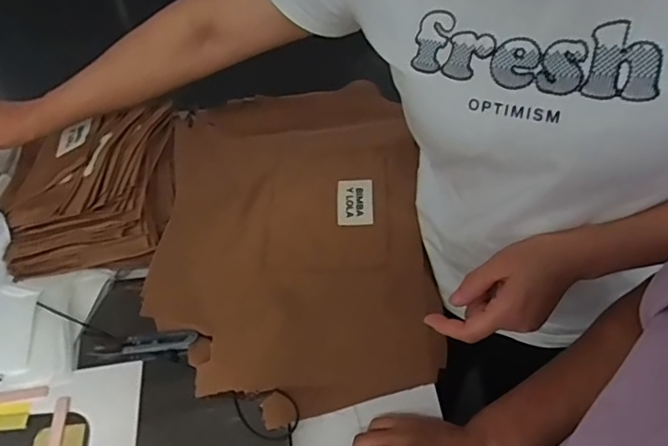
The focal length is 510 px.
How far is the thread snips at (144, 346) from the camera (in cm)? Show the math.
Opposite edges: (88, 352), (197, 340)
True span ≈ 10.9 cm
Span in pixels = √((197 - 88)² + (352 - 340)²) = 110 px
Depth = focal length × true span / span in pixels = 510 × 10.9 / 110 = 50.5 cm
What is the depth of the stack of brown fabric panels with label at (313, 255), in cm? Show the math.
Opposite edges: (285, 96), (285, 427)
True span ≈ 37.8 cm
Span in pixels = 427 - 96 = 331 px
Depth = focal length × true span / span in pixels = 510 × 37.8 / 331 = 58.2 cm
